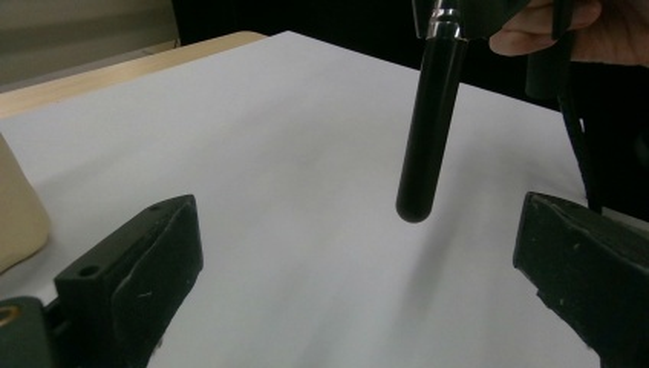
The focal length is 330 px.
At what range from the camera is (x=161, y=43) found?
1.640m

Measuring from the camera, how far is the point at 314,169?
0.303 metres

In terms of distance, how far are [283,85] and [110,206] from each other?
0.263 m

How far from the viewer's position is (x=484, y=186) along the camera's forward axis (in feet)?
1.034

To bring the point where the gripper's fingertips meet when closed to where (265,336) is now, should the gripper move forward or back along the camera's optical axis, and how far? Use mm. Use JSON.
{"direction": "forward", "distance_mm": 69}

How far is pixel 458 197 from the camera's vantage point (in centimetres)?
29.8

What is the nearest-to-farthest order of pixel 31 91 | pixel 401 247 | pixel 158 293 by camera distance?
1. pixel 158 293
2. pixel 401 247
3. pixel 31 91

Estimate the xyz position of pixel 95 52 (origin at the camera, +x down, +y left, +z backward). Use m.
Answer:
(-0.553, 0.967, -1.387)

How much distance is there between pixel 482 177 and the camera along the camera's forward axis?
32.7cm

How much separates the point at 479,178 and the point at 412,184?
21.2 centimetres

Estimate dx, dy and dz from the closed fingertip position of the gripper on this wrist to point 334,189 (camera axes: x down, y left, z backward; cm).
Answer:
(-0.3, 0.2, -17.2)

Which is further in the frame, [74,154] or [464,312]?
[74,154]

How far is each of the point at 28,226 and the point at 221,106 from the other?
0.220 metres

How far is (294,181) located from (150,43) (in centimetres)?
168.2

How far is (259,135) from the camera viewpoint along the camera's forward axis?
0.335 metres

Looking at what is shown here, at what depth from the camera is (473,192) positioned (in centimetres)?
30.5

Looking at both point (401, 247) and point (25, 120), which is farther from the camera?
point (25, 120)

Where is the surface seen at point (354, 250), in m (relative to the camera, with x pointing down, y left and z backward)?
(0.047, -0.021, -0.237)

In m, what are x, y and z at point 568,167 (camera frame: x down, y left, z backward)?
(-0.018, -0.266, -0.360)

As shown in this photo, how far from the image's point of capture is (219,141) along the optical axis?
0.319 meters

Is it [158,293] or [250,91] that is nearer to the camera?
[158,293]

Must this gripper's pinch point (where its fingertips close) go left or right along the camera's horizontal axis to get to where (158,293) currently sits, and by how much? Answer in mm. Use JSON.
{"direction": "left", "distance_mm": 44}

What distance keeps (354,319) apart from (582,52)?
8.62 inches

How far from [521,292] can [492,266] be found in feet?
0.080

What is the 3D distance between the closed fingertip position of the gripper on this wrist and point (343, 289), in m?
0.115

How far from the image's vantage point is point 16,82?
1.184 meters

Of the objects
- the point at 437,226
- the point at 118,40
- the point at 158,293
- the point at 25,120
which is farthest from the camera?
the point at 118,40
